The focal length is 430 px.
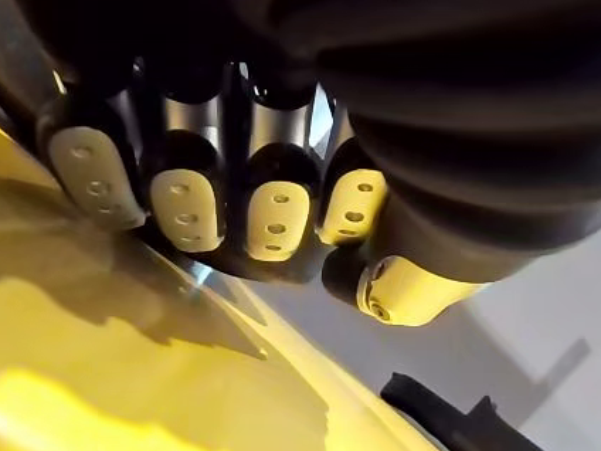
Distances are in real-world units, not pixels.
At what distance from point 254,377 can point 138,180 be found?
0.05 meters

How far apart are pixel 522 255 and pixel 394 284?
28 millimetres

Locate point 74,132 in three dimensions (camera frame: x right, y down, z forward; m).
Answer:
(-0.040, -0.016, 0.077)

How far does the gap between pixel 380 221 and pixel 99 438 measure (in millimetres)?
67

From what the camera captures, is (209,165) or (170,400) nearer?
(170,400)

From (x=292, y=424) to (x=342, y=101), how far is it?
0.06 m

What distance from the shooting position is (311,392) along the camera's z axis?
4.52 inches

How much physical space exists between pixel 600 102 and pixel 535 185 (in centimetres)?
1.2

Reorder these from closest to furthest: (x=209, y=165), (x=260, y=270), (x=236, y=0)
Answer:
1. (x=236, y=0)
2. (x=209, y=165)
3. (x=260, y=270)

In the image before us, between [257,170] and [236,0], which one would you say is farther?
[257,170]

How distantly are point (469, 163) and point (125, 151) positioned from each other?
2.53 inches

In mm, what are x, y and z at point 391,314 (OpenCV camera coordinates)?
(21, 21, 99)

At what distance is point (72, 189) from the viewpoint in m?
0.09

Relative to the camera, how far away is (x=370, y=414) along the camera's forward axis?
0.484ft

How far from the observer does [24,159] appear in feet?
0.31

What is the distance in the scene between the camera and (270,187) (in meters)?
0.10

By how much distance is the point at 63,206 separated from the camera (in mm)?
88

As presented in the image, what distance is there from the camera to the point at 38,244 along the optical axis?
65 millimetres

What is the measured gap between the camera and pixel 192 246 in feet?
0.36

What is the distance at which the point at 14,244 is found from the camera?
6.0 centimetres

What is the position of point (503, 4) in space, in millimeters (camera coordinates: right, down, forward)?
(22, -23, 49)

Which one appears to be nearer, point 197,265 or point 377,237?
point 377,237

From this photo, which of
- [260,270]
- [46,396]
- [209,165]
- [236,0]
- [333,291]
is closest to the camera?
[46,396]
